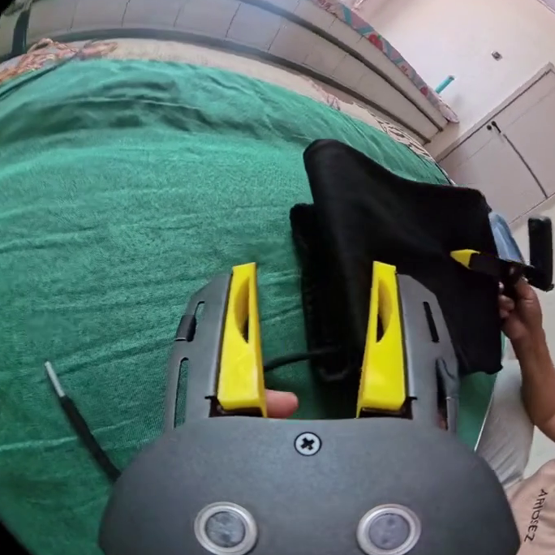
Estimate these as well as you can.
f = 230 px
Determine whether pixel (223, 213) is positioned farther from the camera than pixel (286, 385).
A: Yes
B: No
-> A
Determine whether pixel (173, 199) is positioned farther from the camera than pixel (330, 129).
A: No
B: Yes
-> A
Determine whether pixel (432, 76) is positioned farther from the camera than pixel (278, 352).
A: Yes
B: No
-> A
